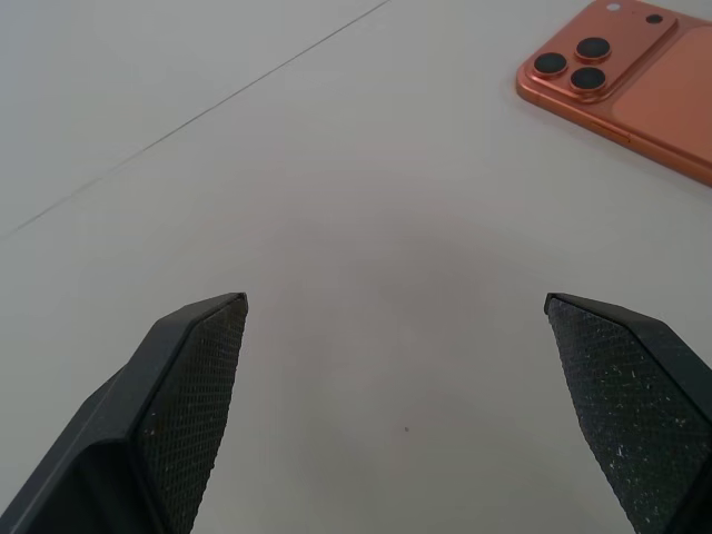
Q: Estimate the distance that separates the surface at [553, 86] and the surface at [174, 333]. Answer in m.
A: 0.192
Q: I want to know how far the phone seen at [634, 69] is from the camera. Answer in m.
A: 0.190
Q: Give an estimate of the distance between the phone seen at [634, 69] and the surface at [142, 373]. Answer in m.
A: 0.224
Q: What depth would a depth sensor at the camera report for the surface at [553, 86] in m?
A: 0.192
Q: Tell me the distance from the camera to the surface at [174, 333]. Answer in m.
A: 0.071
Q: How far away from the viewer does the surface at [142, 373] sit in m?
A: 0.063
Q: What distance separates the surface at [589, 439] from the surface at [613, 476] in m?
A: 0.010
